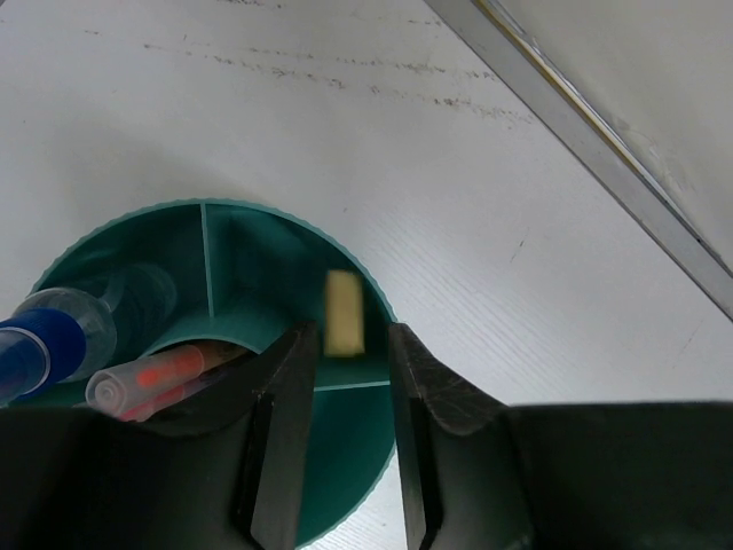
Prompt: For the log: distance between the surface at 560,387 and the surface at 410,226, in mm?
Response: 151 millimetres

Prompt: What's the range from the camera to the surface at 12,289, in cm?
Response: 24.0 centimetres

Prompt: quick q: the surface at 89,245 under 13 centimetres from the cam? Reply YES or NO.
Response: NO

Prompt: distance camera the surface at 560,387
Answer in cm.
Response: 30.1 centimetres

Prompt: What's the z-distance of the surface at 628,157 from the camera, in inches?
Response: 11.4 inches

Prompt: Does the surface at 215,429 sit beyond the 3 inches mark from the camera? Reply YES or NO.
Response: NO

